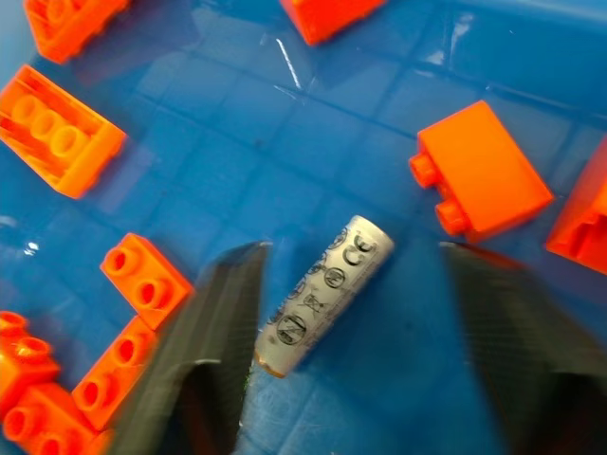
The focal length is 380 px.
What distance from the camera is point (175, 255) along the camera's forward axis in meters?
0.134

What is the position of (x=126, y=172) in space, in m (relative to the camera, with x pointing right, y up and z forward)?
(-0.070, 0.022, 0.150)

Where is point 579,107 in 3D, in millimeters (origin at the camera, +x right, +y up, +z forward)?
(81, 35, 107)

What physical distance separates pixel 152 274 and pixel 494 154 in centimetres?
10.9

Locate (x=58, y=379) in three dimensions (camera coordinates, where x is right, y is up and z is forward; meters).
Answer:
(-0.087, -0.055, 0.133)

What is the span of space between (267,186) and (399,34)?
71mm

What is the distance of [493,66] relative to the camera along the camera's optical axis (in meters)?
0.118

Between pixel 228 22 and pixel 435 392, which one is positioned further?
pixel 228 22

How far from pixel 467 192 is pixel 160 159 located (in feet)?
0.369

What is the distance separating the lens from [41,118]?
15.4 cm

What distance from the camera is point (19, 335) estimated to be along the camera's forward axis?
0.133 metres

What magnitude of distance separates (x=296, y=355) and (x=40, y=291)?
0.364 feet

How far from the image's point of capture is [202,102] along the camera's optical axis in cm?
15.0

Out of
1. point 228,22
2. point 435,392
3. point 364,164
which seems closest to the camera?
point 435,392

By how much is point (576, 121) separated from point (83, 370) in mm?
178

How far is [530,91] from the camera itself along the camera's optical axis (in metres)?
0.112

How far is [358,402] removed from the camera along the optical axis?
102mm

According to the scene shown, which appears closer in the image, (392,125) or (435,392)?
(435,392)

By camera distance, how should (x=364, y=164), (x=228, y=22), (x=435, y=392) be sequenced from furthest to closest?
1. (x=228, y=22)
2. (x=364, y=164)
3. (x=435, y=392)

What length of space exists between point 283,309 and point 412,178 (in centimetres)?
5.6

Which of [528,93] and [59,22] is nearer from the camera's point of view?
[528,93]

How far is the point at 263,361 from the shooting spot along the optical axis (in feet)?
0.346

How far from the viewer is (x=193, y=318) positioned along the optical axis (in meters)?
0.068
